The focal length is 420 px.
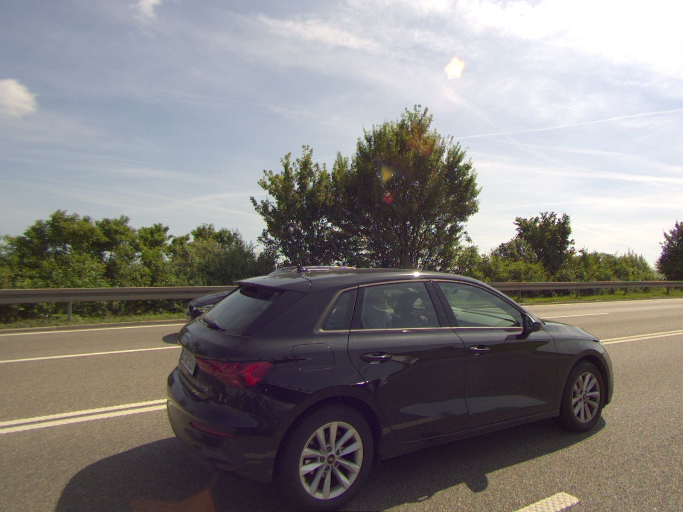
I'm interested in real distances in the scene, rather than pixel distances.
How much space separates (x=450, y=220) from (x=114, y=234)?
14.8m

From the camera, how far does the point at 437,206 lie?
1866cm

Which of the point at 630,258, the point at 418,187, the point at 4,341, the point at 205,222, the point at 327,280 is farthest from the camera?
the point at 630,258

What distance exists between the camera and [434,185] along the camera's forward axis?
18.6 m

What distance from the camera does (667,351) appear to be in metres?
7.18

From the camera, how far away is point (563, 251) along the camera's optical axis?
78.8 ft

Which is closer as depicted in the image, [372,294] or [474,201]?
[372,294]

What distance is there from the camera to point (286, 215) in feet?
51.8

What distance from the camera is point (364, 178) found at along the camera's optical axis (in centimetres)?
1708

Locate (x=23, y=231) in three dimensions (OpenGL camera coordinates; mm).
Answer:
(-9362, 689, -12577)

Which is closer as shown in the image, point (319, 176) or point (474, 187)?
point (319, 176)

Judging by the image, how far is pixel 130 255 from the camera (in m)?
13.7

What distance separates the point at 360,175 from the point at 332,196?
1.54 meters

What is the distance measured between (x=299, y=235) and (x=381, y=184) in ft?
20.2

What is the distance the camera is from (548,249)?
23.9 meters

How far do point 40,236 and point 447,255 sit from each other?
15.8 metres

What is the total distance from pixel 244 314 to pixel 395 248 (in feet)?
49.4

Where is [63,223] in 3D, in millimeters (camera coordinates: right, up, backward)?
(-8479, 942, -13004)

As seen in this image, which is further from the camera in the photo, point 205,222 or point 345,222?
point 345,222

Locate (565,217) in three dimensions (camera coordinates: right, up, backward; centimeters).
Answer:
(1303, 213, -2422)

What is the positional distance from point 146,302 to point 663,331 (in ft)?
36.1

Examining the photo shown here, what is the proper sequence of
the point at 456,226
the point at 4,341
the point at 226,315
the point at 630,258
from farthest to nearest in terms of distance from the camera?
the point at 630,258
the point at 456,226
the point at 4,341
the point at 226,315

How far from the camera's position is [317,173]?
15987 mm
